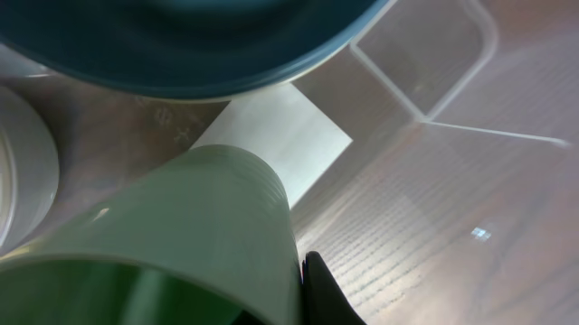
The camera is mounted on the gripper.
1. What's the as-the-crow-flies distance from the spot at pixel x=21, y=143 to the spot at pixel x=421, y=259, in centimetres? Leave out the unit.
24.2
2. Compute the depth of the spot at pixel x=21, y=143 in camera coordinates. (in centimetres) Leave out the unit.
14.4
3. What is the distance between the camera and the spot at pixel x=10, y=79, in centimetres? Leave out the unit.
16.8
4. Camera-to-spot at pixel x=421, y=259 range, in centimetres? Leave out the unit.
20.0
